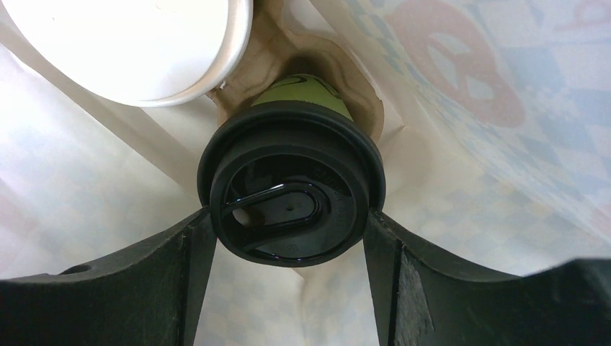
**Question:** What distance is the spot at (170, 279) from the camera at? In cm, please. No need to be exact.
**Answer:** 10 cm.

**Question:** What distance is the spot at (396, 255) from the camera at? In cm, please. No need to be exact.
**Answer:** 10 cm.

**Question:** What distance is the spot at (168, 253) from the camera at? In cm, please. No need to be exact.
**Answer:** 9 cm.

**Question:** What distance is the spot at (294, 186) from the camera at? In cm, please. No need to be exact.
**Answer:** 13 cm.

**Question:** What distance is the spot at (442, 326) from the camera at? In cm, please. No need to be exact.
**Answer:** 7 cm.

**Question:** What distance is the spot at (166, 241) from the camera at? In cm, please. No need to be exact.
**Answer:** 10 cm.

